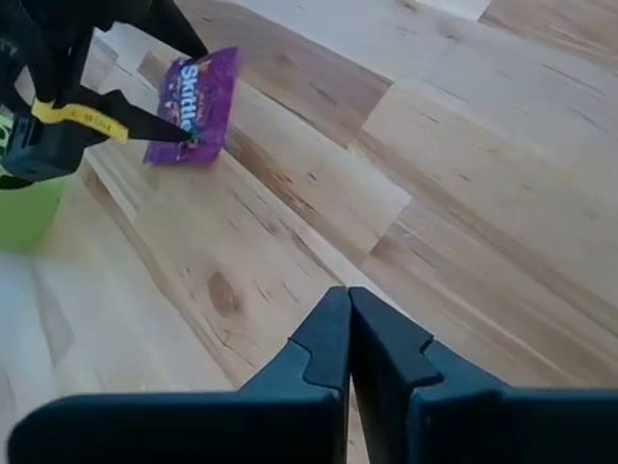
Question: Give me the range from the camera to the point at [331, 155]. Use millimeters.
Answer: 230 mm or so.

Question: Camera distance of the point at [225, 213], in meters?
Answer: Approximately 0.261 m.

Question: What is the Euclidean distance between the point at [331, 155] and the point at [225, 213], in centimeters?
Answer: Roughly 7.8 cm in a straight line.

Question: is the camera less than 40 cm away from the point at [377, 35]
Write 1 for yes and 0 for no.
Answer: 1

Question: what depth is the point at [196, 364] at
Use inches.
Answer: The point at [196, 364] sits about 9.6 in away.

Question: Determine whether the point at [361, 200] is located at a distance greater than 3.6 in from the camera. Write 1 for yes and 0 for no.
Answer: 1

